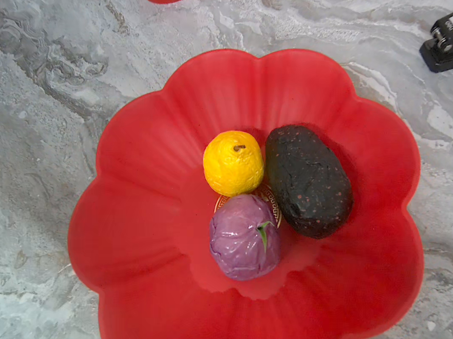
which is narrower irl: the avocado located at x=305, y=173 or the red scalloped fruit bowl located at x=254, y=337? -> The avocado
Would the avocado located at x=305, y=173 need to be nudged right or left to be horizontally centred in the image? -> Left
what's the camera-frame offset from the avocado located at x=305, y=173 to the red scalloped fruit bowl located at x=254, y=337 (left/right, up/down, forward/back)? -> Left by 0.035 m; down by 0.107 m; forward by 0.001 m
